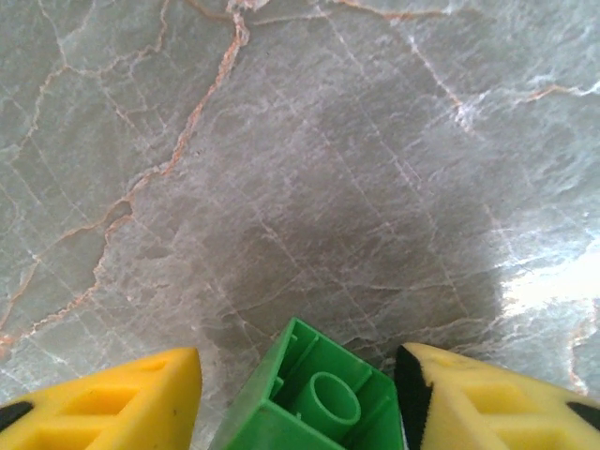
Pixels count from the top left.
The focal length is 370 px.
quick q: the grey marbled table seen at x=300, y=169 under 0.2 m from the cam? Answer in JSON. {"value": true}
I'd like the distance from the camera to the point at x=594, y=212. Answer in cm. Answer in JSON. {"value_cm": 7.6}
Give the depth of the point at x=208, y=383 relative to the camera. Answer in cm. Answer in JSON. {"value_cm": 10.6}
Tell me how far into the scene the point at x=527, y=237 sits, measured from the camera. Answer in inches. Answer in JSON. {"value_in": 3.2}
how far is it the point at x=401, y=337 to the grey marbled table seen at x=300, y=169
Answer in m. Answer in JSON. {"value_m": 0.048}
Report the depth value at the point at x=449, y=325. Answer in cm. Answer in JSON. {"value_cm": 8.8}
